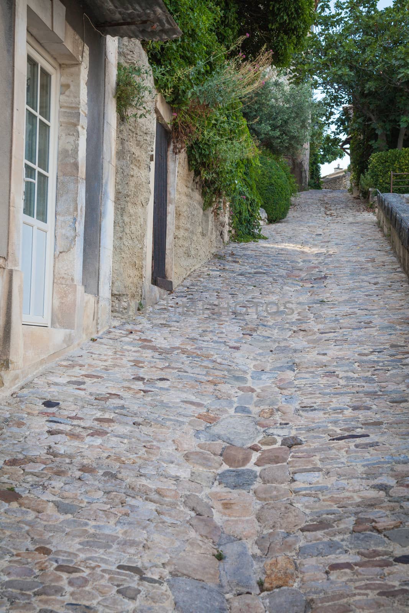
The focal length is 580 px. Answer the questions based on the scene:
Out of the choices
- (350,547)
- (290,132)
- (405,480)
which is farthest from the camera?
(290,132)

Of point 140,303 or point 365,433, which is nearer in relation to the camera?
point 365,433

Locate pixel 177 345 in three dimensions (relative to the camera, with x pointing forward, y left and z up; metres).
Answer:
(6.10, 0.29, -0.41)

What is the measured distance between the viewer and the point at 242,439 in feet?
13.4

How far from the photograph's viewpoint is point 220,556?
2742mm

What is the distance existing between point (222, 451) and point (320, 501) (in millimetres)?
892

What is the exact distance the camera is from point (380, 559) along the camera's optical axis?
2.55 metres

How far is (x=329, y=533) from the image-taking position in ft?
9.27

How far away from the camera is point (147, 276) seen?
24.9ft

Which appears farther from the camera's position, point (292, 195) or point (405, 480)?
point (292, 195)

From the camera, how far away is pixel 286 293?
8.88 metres

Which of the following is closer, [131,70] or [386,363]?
[386,363]

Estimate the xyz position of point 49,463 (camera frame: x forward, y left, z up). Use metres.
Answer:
(3.23, 0.87, -0.87)

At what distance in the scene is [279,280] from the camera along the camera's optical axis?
9680 millimetres

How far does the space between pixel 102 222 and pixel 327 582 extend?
4437 millimetres

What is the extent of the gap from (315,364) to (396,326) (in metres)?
1.51

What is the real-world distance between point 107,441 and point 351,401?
6.49 ft

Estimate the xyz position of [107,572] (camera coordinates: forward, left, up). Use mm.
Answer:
(2379, 400, -1096)

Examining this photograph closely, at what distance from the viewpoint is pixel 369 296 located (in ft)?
26.9

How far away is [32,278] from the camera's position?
4.93 meters

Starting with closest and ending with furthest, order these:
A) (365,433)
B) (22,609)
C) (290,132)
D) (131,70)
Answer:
(22,609) < (365,433) < (131,70) < (290,132)

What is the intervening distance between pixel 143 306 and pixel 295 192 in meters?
15.3

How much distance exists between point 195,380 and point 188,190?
16.8ft
